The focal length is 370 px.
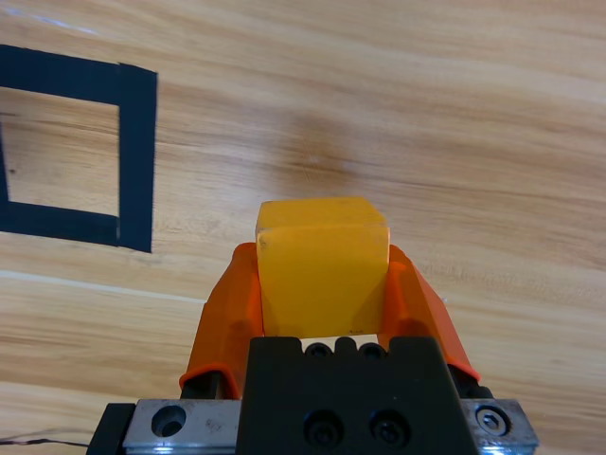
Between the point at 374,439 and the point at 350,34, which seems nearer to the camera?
the point at 374,439

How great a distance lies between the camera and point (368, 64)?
0.19 metres

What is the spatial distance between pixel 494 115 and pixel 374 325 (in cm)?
14.0

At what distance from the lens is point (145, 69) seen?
186mm

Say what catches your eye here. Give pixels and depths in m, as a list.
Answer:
- yellow cube (322,265): 0.115 m

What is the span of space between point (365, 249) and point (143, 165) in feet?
0.48

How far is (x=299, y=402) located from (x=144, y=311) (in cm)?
20.2

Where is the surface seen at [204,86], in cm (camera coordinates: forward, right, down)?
(18.9, -5.1, -7.6)

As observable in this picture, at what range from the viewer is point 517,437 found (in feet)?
0.23

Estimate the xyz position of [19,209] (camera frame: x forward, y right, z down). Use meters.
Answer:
(0.213, -0.164, -0.015)

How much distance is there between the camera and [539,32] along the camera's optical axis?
18.1 cm

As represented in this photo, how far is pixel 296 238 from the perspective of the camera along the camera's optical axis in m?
0.11

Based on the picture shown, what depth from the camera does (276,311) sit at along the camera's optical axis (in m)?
0.12

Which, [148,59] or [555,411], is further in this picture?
[555,411]

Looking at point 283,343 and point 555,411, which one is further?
point 555,411

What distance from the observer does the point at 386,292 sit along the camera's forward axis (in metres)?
0.12

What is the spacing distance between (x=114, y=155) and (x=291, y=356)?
0.573 ft

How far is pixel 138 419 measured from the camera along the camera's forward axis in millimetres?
70
